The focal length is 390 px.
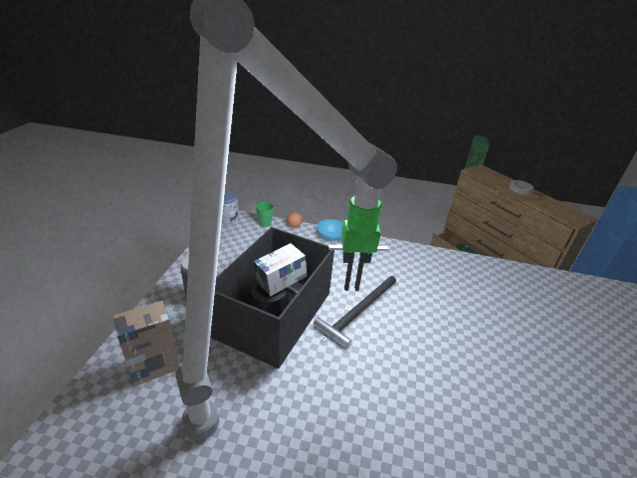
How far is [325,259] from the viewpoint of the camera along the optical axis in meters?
1.026

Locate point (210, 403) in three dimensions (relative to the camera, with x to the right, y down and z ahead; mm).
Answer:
(-225, 344, 819)

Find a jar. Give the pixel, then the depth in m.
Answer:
(230,208), 1.393 m

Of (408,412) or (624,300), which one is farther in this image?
(624,300)

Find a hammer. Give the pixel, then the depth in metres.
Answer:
[351, 315], 1.069 metres

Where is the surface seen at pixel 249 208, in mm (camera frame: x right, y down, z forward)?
(-512, -225, 2905)

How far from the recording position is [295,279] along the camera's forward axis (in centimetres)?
103.5

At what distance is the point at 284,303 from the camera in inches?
41.05

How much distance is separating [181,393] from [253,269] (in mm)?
440

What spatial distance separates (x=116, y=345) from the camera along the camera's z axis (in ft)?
3.170

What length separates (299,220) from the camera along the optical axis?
4.629 ft

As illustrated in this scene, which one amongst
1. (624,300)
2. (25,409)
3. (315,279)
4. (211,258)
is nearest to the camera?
(211,258)

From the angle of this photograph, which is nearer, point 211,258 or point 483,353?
point 211,258

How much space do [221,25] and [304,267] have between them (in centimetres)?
69.6

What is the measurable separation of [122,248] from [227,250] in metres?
1.438

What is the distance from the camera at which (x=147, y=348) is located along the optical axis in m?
0.837

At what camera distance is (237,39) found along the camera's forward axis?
0.422m

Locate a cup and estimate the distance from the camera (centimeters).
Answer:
(265, 213), 138.8 centimeters

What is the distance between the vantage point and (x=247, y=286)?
1.094 metres

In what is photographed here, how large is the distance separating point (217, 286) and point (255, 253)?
0.546 ft

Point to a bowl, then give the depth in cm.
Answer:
[329, 229], 143.3 cm
